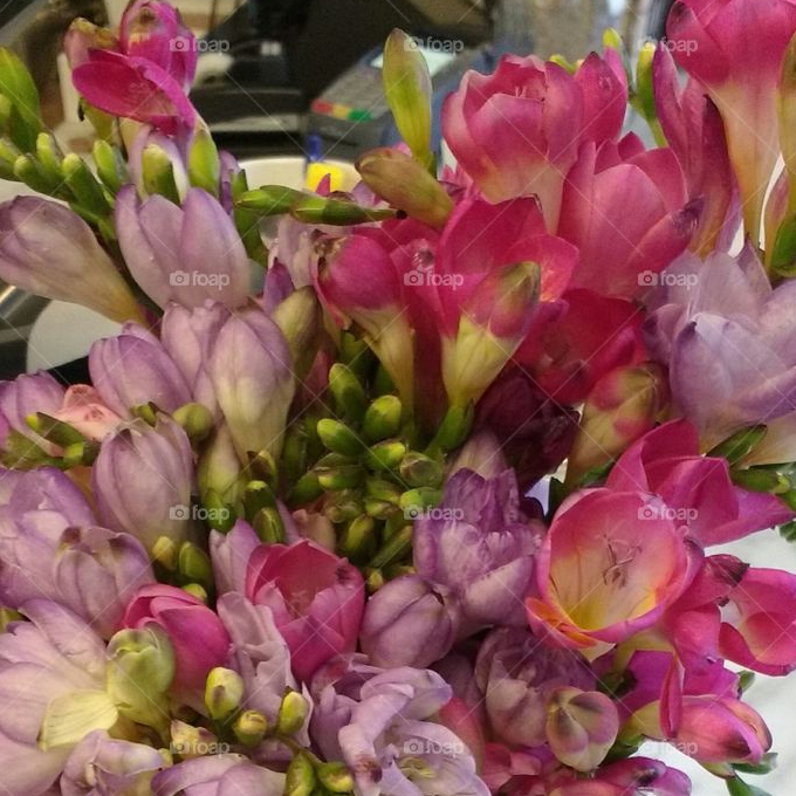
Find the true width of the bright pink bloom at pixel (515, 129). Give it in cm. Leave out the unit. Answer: 4.0
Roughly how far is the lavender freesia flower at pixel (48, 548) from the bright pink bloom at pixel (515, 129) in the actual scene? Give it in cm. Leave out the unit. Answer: 14.1
